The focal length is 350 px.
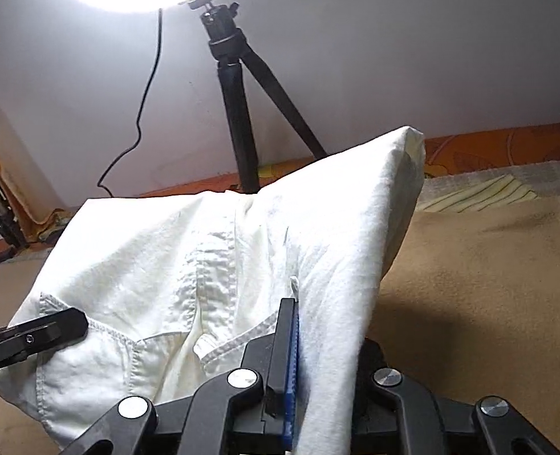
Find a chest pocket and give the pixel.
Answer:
(88, 362)

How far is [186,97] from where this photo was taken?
0.350 meters

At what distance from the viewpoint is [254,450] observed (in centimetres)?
6.8

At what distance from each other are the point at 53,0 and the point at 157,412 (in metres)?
0.416

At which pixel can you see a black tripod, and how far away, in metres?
(242,100), 0.276 metres

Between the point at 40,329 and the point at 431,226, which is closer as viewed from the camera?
the point at 40,329

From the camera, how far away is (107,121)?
1.247 ft

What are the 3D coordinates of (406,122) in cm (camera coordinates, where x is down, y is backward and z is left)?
(-11.3, -34.9, -13.4)

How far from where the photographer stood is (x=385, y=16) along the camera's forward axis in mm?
274

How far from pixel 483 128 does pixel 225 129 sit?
28.8 centimetres

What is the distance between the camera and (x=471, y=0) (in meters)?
0.243

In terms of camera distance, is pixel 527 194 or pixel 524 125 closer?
pixel 527 194

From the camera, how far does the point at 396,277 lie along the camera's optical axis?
0.233 m

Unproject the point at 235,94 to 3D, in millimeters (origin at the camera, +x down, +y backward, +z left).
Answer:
(-108, -273, 37)

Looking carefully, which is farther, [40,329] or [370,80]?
[370,80]

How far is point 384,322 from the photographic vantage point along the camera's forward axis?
213mm

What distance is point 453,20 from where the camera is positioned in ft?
0.860

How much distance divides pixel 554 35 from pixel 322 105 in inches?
10.62

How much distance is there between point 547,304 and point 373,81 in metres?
0.258
